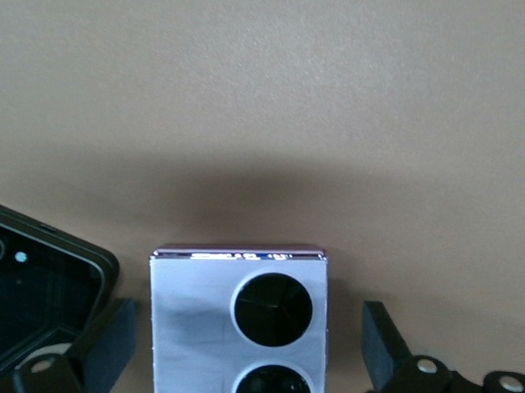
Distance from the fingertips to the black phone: 0.09 m.
